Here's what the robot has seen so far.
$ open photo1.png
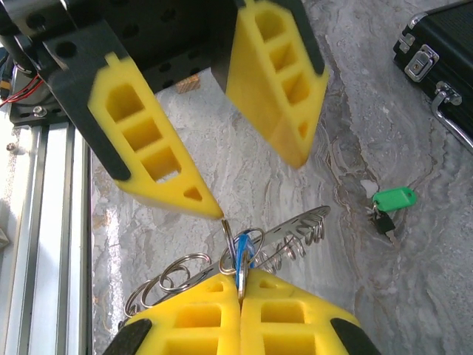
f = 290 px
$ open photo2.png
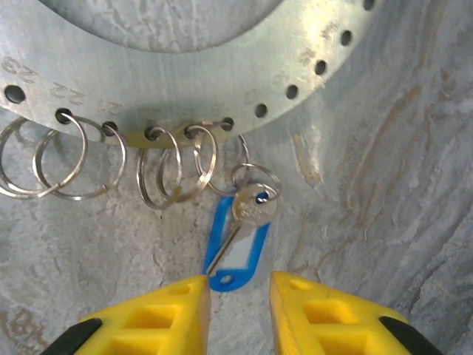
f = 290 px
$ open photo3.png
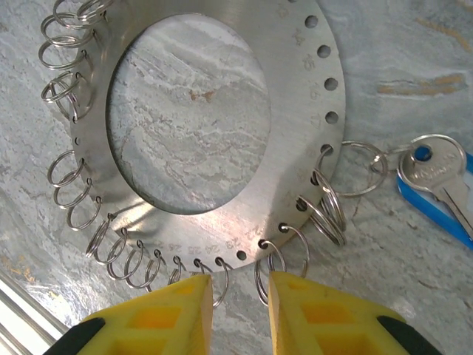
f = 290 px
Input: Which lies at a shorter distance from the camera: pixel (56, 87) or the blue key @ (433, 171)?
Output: blue key @ (433, 171)
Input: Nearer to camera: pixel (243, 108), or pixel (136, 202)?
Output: pixel (243, 108)
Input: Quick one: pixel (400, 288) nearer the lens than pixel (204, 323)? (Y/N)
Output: N
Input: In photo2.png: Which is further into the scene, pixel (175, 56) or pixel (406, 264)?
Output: pixel (406, 264)
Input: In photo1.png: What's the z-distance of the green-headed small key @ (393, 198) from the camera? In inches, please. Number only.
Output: 11.9
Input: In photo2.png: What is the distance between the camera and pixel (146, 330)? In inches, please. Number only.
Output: 2.4
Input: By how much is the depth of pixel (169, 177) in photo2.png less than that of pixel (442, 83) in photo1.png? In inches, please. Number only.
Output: 9.5
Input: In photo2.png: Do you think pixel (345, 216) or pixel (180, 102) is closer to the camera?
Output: pixel (180, 102)
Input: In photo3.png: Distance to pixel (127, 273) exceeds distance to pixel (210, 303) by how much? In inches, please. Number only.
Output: 2.6
